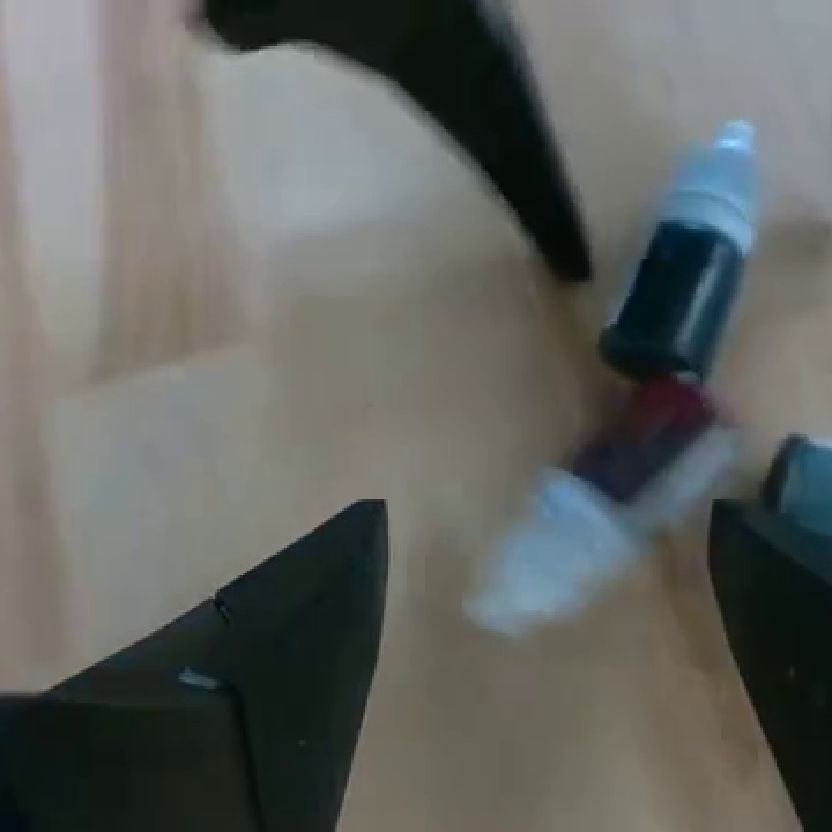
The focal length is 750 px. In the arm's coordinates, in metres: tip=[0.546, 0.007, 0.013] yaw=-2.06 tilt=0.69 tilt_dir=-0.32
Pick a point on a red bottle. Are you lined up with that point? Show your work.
Red bottle: at (627, 472)
Spot straight below the gripper: (570, 544)
Gap right in the picture ≈ 0.008 m
Gap up in the picture ≈ 0.010 m
Picture right, in the arm's axes = (cos(yaw), sin(yaw)) = (cos(-2.06), sin(-2.06)) = (-0.470, -0.883)
Picture up, in the arm's axes = (-sin(yaw), cos(yaw)) = (0.883, -0.470)
Move = gap right · picture right + gap up · picture up = 0.008 · (-0.470, -0.883) + 0.010 · (0.883, -0.470) = (0.005, -0.012) m
New position = tip + move = (0.546, 0.007) + (0.005, -0.012) = (0.551, -0.005) m
Length of the move = √(0.005² + (-0.012)²) = 0.013 m
Lined up (within 0.02 m)? 0.013 < 0.02, so yes
